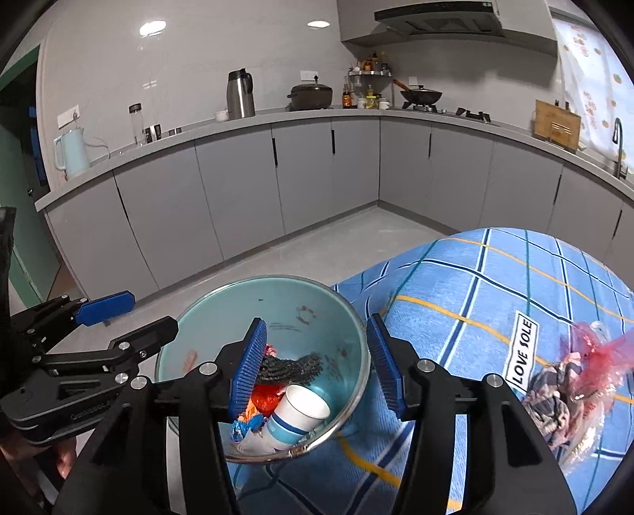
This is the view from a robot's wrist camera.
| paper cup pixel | (299, 414) |
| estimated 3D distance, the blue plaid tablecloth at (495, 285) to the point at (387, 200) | 164 centimetres |
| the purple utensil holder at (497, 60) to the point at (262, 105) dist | not in frame |
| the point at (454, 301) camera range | 22 centimetres |
